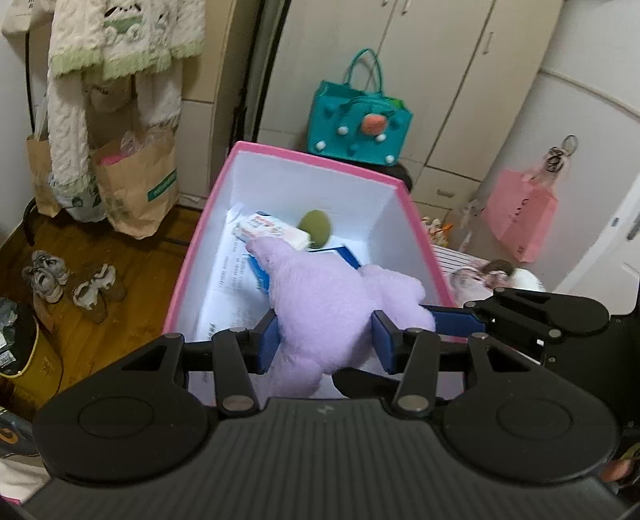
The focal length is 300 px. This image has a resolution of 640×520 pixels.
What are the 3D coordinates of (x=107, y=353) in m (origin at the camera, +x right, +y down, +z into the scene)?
(-0.706, 0.348, 0.744)

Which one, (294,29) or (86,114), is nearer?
(294,29)

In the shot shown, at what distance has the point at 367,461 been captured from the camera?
4.1 cm

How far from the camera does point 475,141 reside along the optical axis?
43.30 inches

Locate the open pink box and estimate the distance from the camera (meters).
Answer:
(416,223), 0.302 meters

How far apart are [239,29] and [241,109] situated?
0.353 metres

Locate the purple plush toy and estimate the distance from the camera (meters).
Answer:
(331, 308), 0.145 meters

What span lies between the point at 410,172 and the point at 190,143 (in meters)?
0.919

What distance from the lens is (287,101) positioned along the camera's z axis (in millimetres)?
920

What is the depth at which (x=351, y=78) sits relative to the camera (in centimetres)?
88.7

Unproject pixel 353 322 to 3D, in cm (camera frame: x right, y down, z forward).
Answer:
(1.5, 3.7, 14.3)

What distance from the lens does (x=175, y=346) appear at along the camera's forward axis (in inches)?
3.42

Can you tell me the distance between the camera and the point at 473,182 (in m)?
1.254

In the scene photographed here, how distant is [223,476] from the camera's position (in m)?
0.036

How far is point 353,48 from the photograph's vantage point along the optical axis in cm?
81.5

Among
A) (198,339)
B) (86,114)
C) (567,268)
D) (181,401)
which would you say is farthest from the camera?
(86,114)

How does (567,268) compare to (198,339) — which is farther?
(567,268)

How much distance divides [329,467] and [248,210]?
1.166 ft

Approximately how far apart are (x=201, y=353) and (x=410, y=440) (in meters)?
0.075
